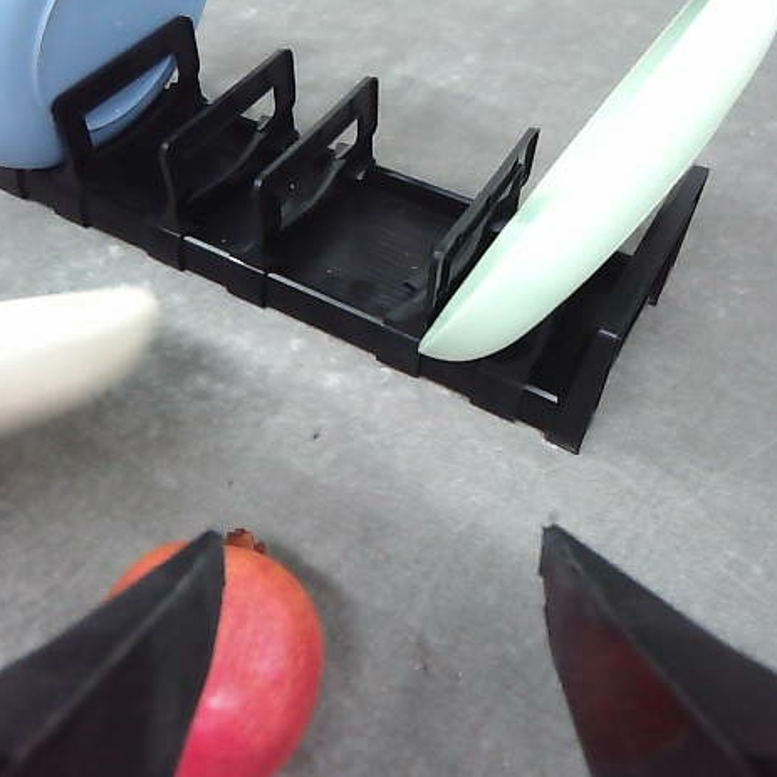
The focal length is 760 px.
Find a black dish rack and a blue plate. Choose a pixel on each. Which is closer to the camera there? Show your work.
Black dish rack: pixel (287, 215), depth ≈ 39.9 cm
Blue plate: pixel (7, 39), depth ≈ 33.0 cm
Depths: 33.0 < 39.9
Closer: blue plate
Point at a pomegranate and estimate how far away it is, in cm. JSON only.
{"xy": [264, 677], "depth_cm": 22.2}
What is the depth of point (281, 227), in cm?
38.4
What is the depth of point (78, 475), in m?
0.334
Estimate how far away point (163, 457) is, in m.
0.340
